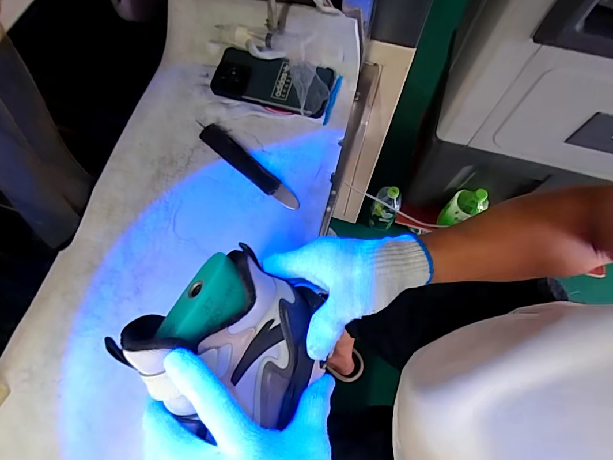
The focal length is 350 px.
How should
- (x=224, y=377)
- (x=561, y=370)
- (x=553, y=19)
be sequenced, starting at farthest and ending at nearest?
(x=553, y=19) → (x=224, y=377) → (x=561, y=370)

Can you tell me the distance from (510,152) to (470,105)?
165 mm

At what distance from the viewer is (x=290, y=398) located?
0.999 ft

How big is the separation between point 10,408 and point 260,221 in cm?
33.0

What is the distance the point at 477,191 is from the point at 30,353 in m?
0.949

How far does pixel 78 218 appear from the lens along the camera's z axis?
0.439 meters

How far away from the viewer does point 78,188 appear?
43.7 centimetres

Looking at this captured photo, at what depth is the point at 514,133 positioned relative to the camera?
69.7cm

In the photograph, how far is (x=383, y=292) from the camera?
12.90 inches

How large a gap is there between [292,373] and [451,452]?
13.9 centimetres

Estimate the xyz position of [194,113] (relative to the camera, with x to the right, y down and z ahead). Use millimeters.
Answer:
(-157, -164, 495)

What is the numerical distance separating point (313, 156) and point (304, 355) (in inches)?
10.66

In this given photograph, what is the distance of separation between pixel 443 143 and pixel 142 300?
67.1 cm

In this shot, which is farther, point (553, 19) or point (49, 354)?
point (553, 19)

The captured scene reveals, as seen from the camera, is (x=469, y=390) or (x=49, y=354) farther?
(x=49, y=354)

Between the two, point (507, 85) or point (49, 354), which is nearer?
point (49, 354)

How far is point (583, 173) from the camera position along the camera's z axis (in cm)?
74.1

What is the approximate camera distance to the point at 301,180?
1.533 ft

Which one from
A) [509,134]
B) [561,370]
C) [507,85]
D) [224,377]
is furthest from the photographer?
[509,134]

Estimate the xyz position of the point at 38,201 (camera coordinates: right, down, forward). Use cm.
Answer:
(-29.5, -3.1, 38.9)

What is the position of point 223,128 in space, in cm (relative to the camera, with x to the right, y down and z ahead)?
(-11.5, -14.1, 49.1)

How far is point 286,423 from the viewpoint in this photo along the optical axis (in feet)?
0.963

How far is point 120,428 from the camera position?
37.6cm
